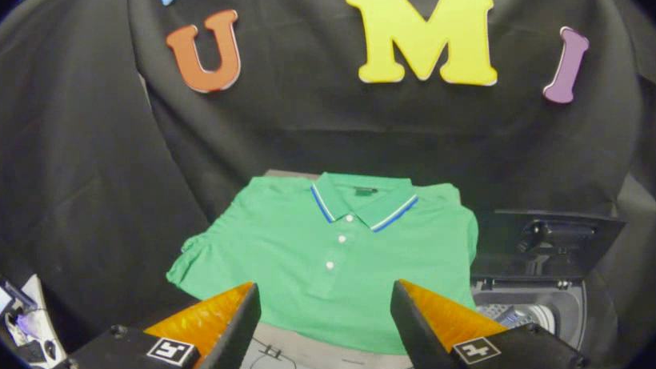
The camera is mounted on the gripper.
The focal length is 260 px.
(1) I want to know how far pixel (420, 122) is from the camera.
A: 25.9 in
B: 12.8 in
C: 6.3 in
Solution: A: 25.9 in
(2) Quick one: depth of pixel (218, 275)?
A: 5.6 in
B: 1.3 in
C: 2.7 in
D: 11.5 in
Solution: D: 11.5 in
(3) Give the depth of pixel (358, 4) relative to the camera.
A: 32.9 in
B: 6.0 in
C: 18.7 in
D: 10.6 in
Solution: C: 18.7 in
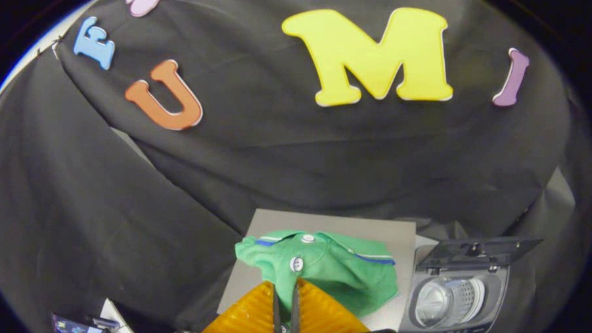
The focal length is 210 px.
(4) I want to know how far pixel (457, 236) is from the camera.
A: 19.0 in
B: 38.2 in
Solution: B: 38.2 in
(5) Quick one: depth of pixel (133, 113)?
A: 49.2 in
B: 24.0 in
C: 11.7 in
Solution: B: 24.0 in
(6) Give the depth of pixel (131, 226) relative to the camera.
A: 190.2 in
B: 52.8 in
C: 27.8 in
D: 100.2 in
Solution: C: 27.8 in
